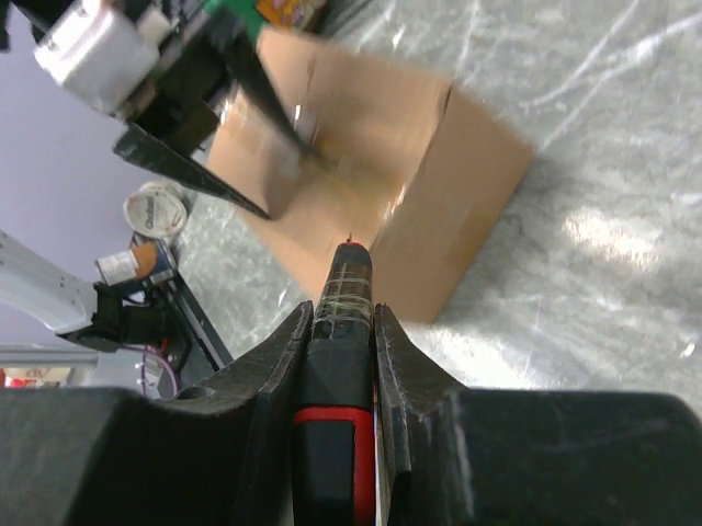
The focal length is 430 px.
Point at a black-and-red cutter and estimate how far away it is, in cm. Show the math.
Position in the image: (342, 374)
Endpoints: (300, 383), (372, 382)
Span in the image = √((372 - 300)² + (383 - 382)²) = 72 px
Physical span ≈ 1.9 cm
Depth = focal length × physical span / span in the image = 430 × 1.9 / 72 = 11.3 cm
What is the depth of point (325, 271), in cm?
28.6
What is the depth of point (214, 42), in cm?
24.5
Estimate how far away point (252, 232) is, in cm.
56.6
